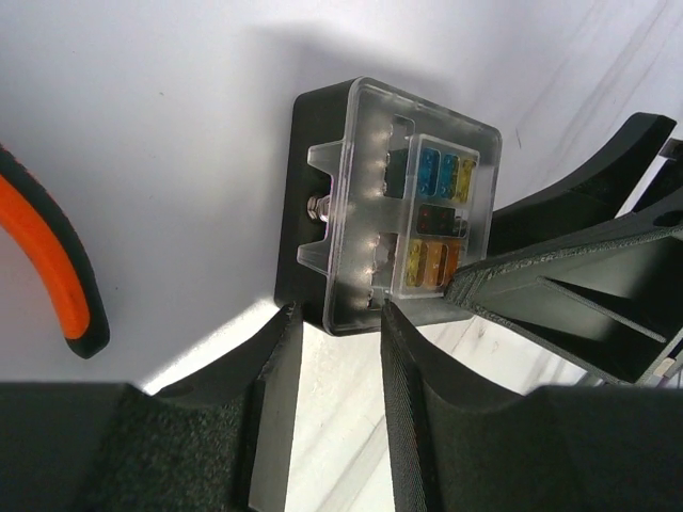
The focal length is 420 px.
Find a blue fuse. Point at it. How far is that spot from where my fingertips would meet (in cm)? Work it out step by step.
Where the fingertips would meet: pixel (324, 308), depth ≈ 15.0 cm
Blue fuse: pixel (428, 171), depth ≈ 15.0 cm
Forward = object depth − fingertip depth = 15.0 − 15.0 = 0.0 cm
Right of the fingertips ≈ 3.7 cm
Down from the fingertips ≈ -4.9 cm
Total distance = √(forward² + right² + down²) = √(0.0² + 3.7² + (-4.9)²) = 6.1 cm
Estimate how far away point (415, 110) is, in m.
0.14
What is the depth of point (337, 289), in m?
0.14
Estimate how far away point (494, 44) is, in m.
0.22
